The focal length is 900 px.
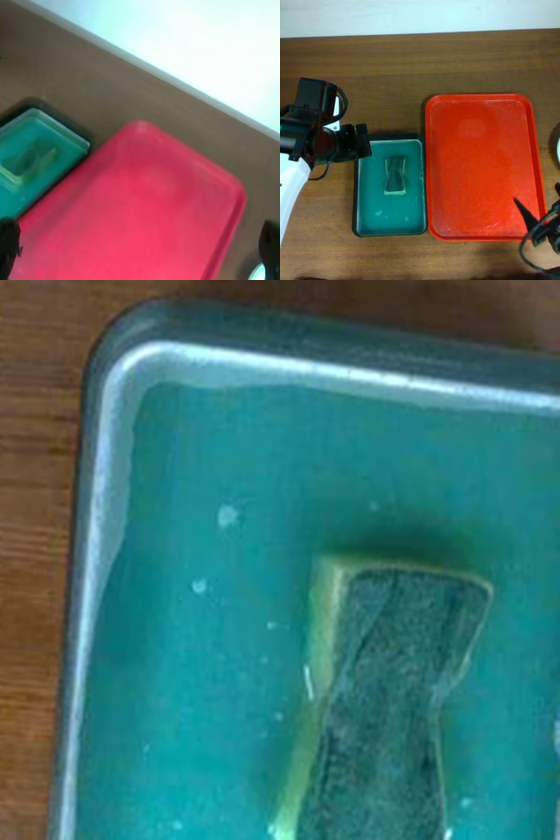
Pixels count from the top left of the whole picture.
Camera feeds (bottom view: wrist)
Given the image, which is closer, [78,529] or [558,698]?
[78,529]

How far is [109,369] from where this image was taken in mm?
266

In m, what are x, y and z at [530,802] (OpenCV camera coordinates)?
(0.085, 0.084, 0.313)

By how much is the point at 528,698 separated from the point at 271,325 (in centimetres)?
15.0

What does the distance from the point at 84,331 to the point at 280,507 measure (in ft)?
0.267

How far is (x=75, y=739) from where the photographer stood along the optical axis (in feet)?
0.888

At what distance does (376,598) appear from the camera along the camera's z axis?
0.911ft

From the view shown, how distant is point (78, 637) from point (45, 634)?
15 mm

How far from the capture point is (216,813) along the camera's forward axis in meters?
0.286

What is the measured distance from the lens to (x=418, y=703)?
28.6cm

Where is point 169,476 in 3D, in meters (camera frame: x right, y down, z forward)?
(-0.035, -0.025, 0.276)

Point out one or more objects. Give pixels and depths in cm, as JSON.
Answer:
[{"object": "sponge", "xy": [382, 708], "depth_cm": 28.3}]

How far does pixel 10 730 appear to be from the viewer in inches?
10.90

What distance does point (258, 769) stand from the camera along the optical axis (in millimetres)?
289

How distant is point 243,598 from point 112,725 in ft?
0.190

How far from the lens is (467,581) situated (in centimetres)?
28.4

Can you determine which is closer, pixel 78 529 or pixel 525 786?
pixel 78 529
